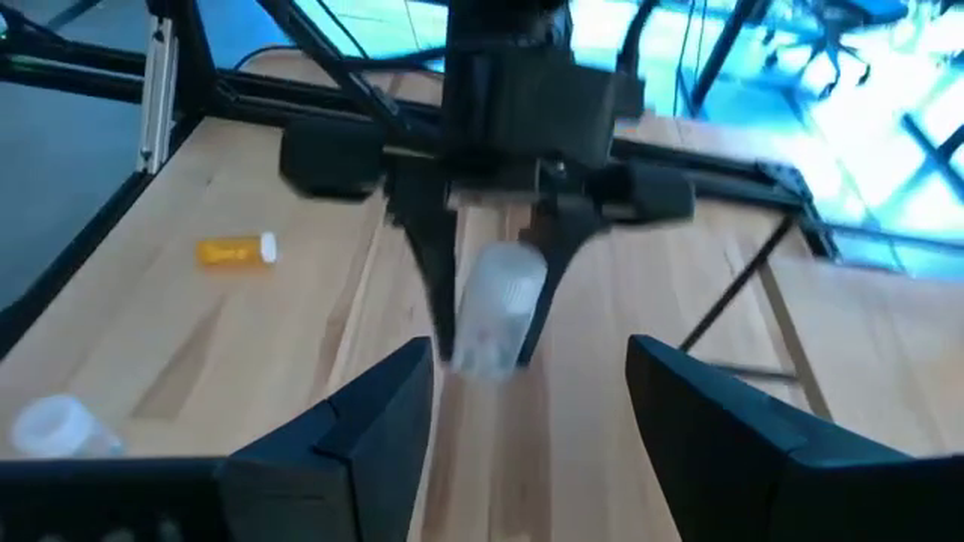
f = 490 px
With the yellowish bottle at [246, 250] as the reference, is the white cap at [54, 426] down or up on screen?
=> down
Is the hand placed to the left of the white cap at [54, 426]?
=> no
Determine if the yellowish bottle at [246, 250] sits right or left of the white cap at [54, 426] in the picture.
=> right
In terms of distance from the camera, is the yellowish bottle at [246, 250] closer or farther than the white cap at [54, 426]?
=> farther
